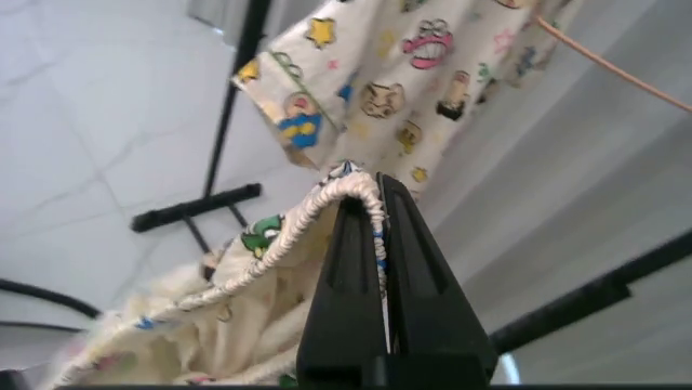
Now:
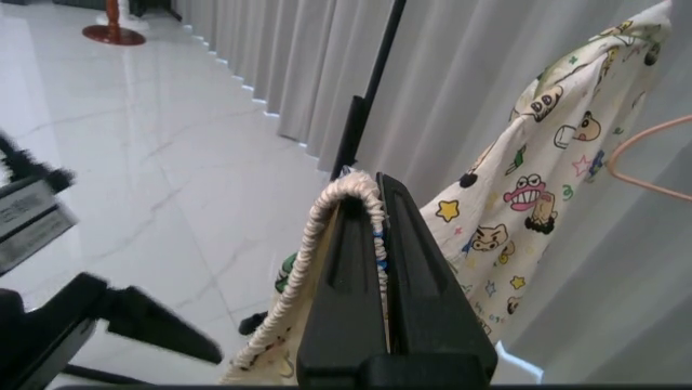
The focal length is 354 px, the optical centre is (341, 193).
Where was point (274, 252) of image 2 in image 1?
[181, 148]
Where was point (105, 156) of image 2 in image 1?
out of view
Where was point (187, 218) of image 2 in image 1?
[65, 100]
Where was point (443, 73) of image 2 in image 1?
out of view
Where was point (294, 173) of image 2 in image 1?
[206, 63]
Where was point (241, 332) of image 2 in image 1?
[133, 228]
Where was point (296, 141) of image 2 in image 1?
[211, 25]
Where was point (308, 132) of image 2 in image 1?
[224, 16]
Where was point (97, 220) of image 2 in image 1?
out of view
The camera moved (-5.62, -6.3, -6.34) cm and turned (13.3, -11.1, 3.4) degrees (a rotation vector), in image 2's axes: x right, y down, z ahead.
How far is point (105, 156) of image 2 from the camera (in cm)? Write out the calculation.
In image 1: out of view, so can't triangulate
Depth by eye ≈ 151.6 cm
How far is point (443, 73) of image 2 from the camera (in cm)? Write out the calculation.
In image 1: out of view, so can't triangulate
Depth by eye ≈ 123.5 cm
